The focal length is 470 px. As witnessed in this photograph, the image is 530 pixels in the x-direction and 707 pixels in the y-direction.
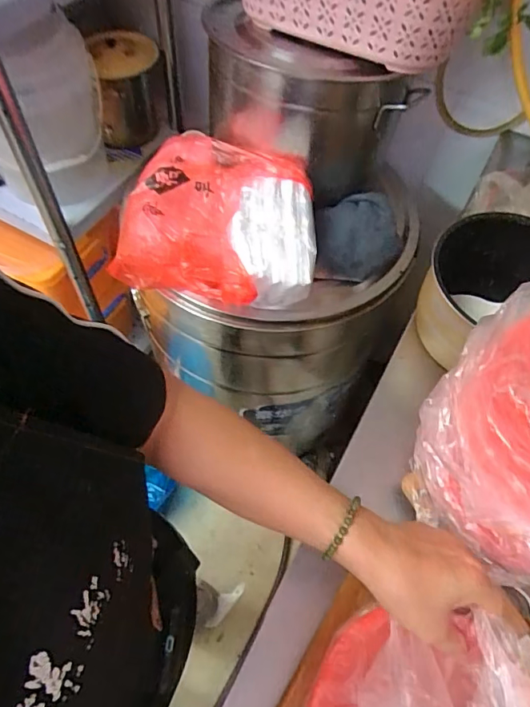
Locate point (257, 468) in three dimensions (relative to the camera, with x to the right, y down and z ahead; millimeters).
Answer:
(-6, 91, 371)

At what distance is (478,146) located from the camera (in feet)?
2.68

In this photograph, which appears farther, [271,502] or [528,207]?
[528,207]

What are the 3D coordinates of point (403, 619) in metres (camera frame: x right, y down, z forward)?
(0.102, 0.196, 0.347)

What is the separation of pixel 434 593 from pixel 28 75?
34.74 inches

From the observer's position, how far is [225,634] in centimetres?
114.9

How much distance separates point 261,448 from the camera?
38.1cm

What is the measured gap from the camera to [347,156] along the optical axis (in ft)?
2.26

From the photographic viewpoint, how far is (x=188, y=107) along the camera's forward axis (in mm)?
916

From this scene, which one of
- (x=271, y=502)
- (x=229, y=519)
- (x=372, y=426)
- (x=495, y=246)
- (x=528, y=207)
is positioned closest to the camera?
(x=271, y=502)

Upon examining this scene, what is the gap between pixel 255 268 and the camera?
0.64 metres

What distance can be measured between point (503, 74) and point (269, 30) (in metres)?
0.33

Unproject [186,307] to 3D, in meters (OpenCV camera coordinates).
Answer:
(-0.120, -0.071, 0.726)

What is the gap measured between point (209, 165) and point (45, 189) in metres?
0.29

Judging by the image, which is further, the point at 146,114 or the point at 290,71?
the point at 146,114

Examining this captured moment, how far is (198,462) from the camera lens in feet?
1.23

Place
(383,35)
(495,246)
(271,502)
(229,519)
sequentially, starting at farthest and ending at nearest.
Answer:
1. (229,519)
2. (495,246)
3. (383,35)
4. (271,502)

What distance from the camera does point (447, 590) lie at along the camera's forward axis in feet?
1.13

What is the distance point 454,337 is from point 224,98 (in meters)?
0.48

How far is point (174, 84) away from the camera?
90.1cm

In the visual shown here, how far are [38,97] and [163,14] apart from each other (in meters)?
0.26

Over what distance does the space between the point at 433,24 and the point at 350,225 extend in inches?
10.42

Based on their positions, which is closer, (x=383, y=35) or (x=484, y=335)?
(x=484, y=335)
